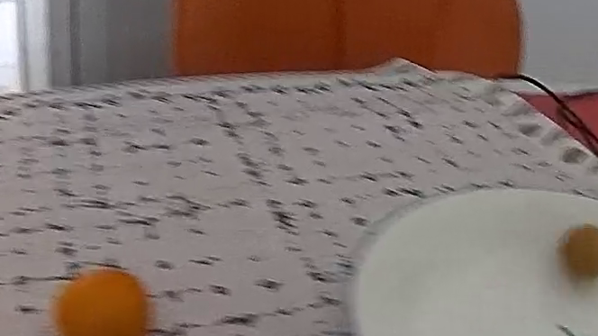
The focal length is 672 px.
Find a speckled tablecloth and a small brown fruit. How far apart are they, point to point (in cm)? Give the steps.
Speckled tablecloth: pixel (20, 217), depth ≈ 30.7 cm
Small brown fruit: pixel (588, 252), depth ≈ 30.8 cm
Offset across the image ≈ 28.2 cm
Depth offset = 30.8 - 30.7 = 0.1 cm
Total distance = sqrt(offset across the image^2 + depth offset^2) = sqrt(28.2^2 + 0.1^2) = 28.2 cm
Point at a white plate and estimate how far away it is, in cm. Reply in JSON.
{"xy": [444, 309], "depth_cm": 27.9}
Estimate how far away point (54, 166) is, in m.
0.356
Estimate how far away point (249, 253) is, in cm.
31.4
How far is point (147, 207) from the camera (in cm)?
33.4
